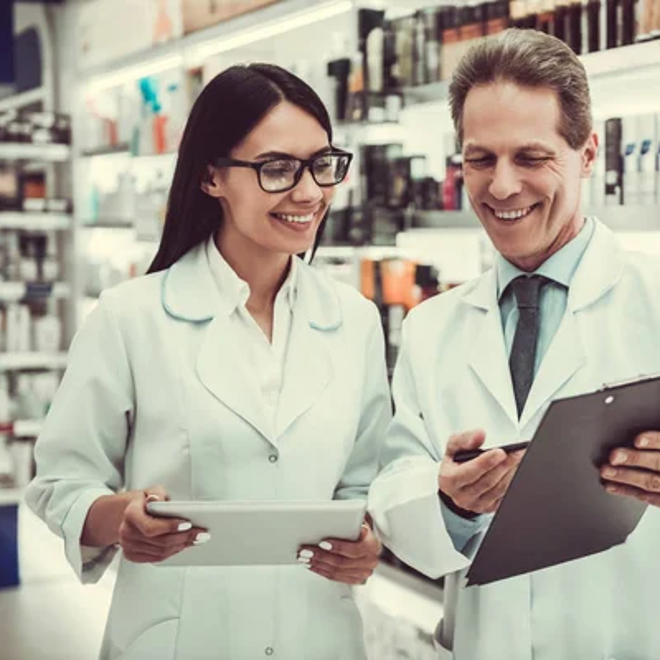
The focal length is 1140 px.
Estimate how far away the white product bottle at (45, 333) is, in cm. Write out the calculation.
Endpoints: (47, 313), (47, 352)
True size ~ 25.3 cm
Size in the image = 352 - 313 = 39 px
Distance from the camera = focal length * true size / size in the image = 1140 * 25.3 / 39 = 739.5 cm
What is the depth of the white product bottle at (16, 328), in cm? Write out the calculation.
Endpoints: (18, 303), (18, 352)
True size ~ 31.2 cm
Size in the image = 352 - 303 = 49 px
Distance from the camera = focal length * true size / size in the image = 1140 * 31.2 / 49 = 725.9 cm
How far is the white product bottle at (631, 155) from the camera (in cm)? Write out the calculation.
Endpoints: (632, 116), (629, 204)
True size ~ 25.6 cm
Size in the image = sqrt((632 - 629)**2 + (204 - 116)**2) = 88 px
Distance from the camera = focal length * true size / size in the image = 1140 * 25.6 / 88 = 331.6 cm
